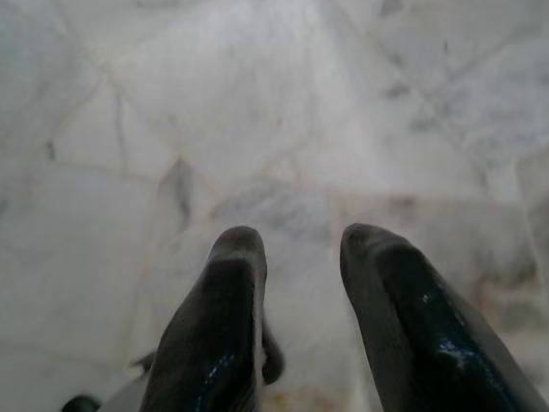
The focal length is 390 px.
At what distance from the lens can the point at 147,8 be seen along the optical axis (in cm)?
68.9

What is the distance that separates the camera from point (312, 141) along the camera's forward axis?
663mm

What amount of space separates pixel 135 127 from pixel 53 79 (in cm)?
19.0

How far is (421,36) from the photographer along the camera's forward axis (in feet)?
2.20

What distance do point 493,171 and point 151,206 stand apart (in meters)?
0.58

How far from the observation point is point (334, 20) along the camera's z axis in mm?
676

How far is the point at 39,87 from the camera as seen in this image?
0.71 m

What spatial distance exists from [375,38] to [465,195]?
0.30 meters

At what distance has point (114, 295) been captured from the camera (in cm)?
65.8

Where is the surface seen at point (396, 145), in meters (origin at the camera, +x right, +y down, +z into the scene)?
(0.204, -0.100, 0.659)

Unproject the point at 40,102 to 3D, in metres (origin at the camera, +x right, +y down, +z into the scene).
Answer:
(-0.432, -0.191, 0.702)

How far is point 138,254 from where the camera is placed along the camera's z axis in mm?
660

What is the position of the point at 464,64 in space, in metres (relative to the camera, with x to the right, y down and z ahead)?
(0.320, -0.239, 0.669)

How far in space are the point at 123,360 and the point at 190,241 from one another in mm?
233

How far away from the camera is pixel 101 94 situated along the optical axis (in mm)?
682

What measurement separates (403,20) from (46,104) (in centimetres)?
65.0

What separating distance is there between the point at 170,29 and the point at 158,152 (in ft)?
0.72

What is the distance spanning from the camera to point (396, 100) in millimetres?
664
